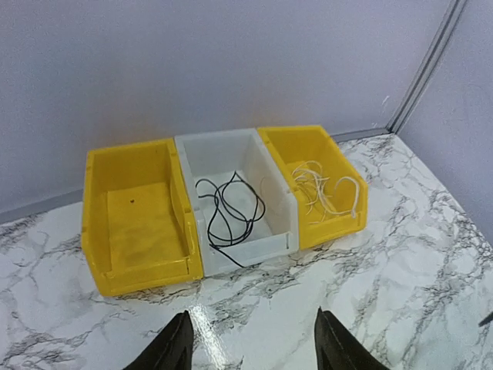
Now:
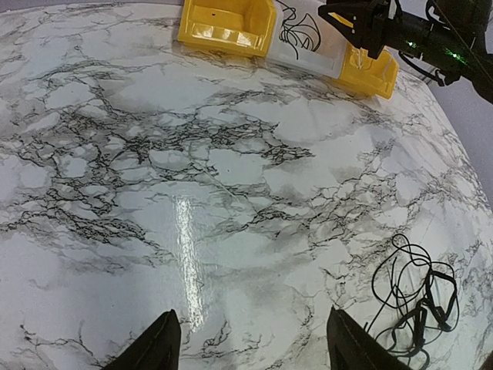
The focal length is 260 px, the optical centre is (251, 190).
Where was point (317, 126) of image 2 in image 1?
[286, 334]
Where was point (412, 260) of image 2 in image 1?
out of view
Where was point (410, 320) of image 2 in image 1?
out of view
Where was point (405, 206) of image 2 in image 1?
[400, 361]
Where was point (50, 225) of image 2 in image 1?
out of view
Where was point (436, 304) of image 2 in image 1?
out of view
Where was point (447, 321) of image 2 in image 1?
out of view
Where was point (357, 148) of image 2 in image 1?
hidden
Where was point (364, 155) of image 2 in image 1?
hidden
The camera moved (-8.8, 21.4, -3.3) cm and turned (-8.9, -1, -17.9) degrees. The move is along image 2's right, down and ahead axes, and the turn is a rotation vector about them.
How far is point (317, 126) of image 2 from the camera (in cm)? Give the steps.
In image 1: (286, 334)
Lens distortion: too large to triangulate
Depth by eye ≈ 32.8 cm
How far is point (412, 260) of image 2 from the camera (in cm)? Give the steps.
In image 1: out of view, so can't triangulate
Depth by eye ≈ 28.4 cm
